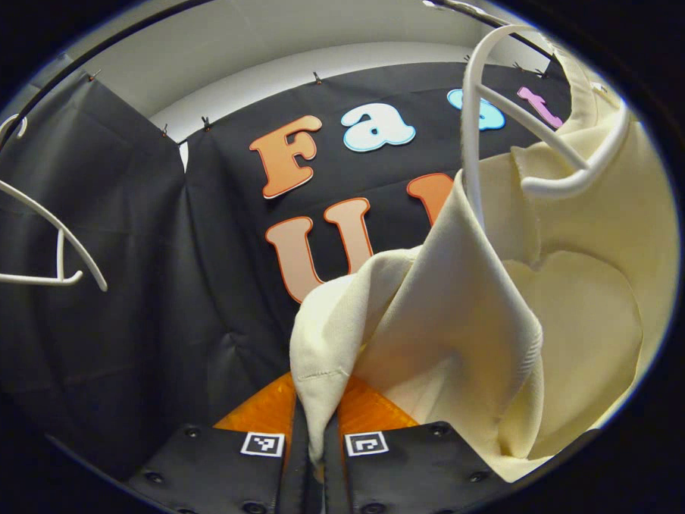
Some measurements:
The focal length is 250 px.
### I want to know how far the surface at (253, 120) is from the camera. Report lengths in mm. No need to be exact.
832 millimetres.

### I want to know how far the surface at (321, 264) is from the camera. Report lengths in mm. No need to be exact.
656 millimetres.

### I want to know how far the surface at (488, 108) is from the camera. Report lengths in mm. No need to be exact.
585 millimetres.

